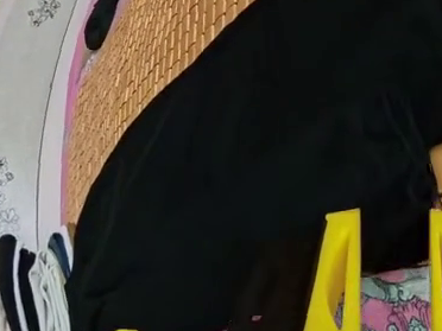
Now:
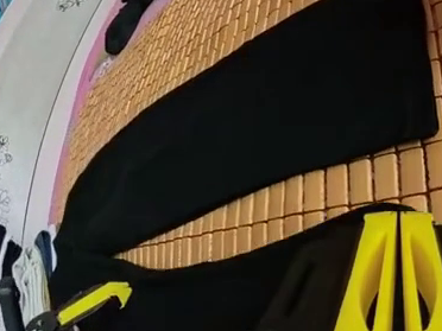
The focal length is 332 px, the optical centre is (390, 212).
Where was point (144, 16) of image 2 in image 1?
[120, 0]
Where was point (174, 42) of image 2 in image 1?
[154, 3]
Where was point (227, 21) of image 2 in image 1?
out of view
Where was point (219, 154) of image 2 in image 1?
[217, 66]
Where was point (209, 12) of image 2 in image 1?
out of view
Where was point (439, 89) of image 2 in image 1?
out of view
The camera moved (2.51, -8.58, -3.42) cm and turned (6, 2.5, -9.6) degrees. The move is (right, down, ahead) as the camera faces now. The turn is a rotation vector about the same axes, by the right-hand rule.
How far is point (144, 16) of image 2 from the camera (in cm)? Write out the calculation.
Same point in image 1: (120, 0)
Lens distortion: too large to triangulate
Depth by eye ≈ 74.0 cm
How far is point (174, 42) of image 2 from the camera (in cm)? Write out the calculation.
Same point in image 1: (154, 3)
Lens distortion: too large to triangulate
Depth by eye ≈ 53.6 cm
